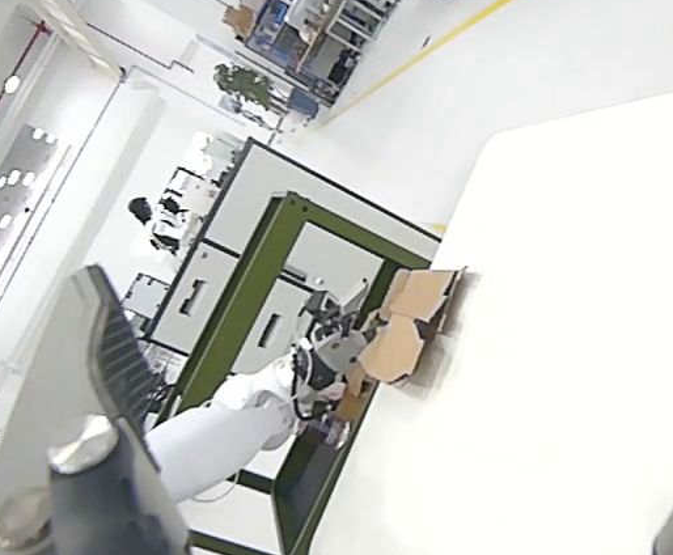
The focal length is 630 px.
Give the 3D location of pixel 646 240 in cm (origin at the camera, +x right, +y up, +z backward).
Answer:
(23.0, 2.8, -43.3)

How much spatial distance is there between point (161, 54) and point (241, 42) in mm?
1278

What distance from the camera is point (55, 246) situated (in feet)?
21.713

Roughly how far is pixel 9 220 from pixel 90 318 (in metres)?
7.342

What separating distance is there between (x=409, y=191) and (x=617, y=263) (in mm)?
2616

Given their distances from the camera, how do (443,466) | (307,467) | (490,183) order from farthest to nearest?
(307,467) > (490,183) > (443,466)

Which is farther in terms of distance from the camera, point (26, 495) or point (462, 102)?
point (462, 102)

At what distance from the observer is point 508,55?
2.604 meters

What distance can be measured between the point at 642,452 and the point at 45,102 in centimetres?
726.0

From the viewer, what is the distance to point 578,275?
498mm

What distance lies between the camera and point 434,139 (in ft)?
10.007

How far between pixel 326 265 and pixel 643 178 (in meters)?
0.854

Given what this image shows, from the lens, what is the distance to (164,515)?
8.3 cm

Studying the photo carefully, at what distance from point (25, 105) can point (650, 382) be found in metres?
7.340

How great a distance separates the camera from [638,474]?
363 millimetres

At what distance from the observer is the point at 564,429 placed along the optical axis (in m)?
0.445

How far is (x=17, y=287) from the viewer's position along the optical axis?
6641 millimetres

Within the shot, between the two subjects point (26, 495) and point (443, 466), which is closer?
point (26, 495)

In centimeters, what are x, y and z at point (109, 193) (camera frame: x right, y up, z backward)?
(-221.8, 86.9, -654.5)

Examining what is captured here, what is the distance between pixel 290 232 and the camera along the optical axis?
110.8cm

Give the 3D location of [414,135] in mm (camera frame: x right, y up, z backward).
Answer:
(413, 796, -3363)

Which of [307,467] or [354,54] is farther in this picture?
[354,54]

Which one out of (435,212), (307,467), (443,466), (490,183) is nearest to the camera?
(443,466)
